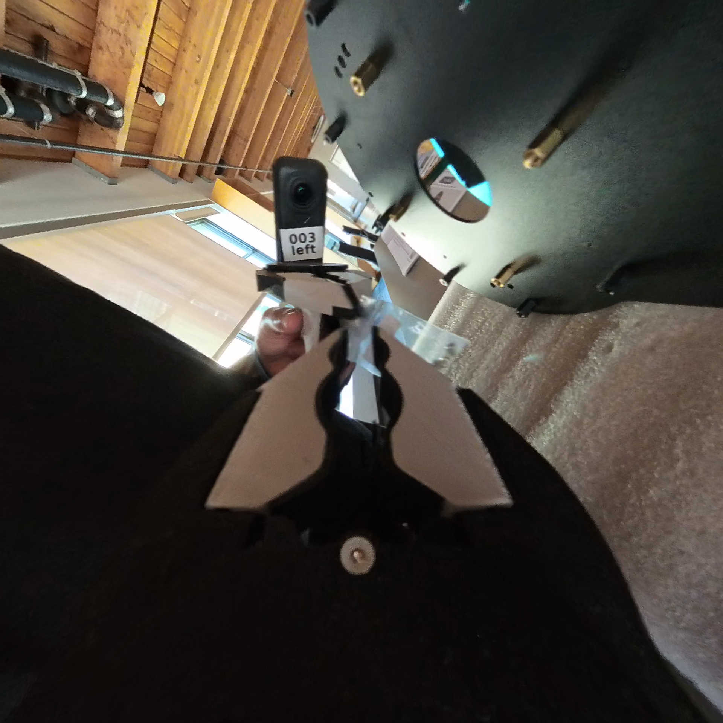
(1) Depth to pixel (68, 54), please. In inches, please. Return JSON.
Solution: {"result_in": 91.7}
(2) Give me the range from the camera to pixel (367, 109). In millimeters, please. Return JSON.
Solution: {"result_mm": 130}
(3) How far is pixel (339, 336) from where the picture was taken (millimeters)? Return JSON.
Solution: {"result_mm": 124}
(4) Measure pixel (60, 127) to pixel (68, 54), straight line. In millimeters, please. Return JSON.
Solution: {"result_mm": 540}
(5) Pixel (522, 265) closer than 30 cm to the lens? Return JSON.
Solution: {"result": true}
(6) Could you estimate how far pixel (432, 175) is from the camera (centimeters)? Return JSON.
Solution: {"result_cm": 17.2}
